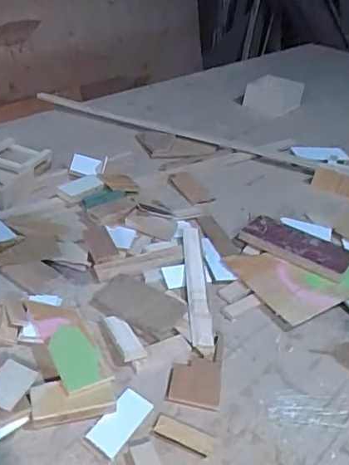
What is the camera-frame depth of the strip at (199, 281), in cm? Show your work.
Opposite edges: (189, 227), (203, 351)
Real size across the line of sight ~ 21.0 cm
Size in the image = sqrt((203 - 189)**2 + (351 - 227)**2) = 125 px
Focal length ~ 480 px
Distance = focal length * real size / size in the image = 480 * 21.0 / 125 = 80.6 cm
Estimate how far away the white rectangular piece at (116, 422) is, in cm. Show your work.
Opposite edges: (140, 395), (97, 449)
Real size across the line of sight ~ 8.5 cm
Size in the image = sqrt((140 - 97)**2 + (449 - 395)**2) = 69 px
Distance = focal length * real size / size in the image = 480 * 8.5 / 69 = 59.1 cm
